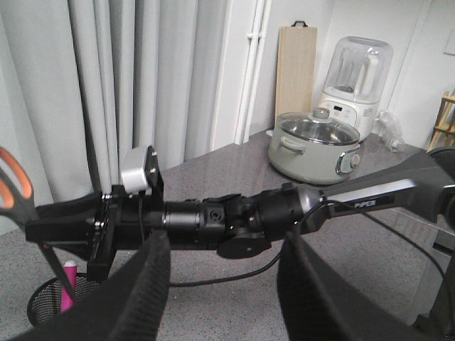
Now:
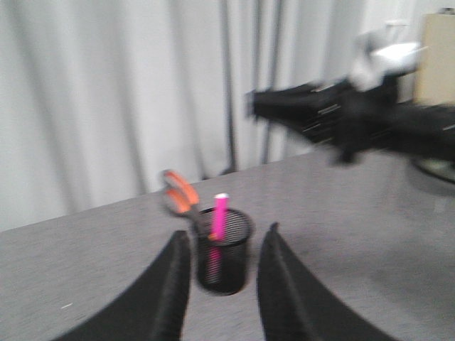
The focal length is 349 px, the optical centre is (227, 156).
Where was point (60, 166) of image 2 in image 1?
out of view
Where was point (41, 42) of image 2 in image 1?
out of view
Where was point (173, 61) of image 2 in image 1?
[3, 87]
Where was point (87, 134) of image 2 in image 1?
out of view
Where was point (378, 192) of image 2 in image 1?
hidden
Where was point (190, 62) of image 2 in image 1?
[28, 84]
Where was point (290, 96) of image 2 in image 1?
moved
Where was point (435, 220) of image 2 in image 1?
hidden
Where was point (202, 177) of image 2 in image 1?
hidden
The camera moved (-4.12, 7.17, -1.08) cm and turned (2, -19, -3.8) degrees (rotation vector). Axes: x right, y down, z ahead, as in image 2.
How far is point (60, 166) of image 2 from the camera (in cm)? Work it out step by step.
Same point in image 1: out of view, so can't triangulate
Depth: about 62.2 cm
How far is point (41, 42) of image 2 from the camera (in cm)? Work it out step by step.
Same point in image 1: out of view, so can't triangulate
Depth: about 52.7 cm
